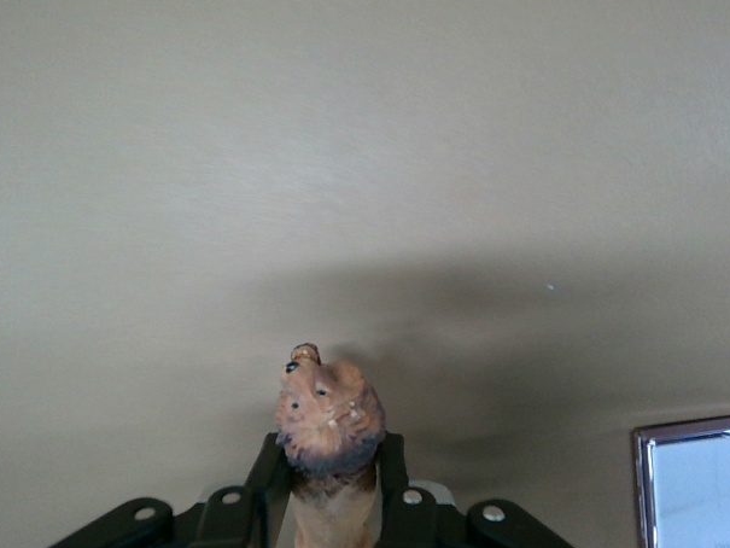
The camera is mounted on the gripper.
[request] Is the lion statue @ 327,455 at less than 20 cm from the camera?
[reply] yes
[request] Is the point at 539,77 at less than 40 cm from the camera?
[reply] yes
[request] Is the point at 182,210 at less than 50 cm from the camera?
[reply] yes
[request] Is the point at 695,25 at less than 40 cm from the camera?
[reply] yes
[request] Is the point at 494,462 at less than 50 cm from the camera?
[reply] yes
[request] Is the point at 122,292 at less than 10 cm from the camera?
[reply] no
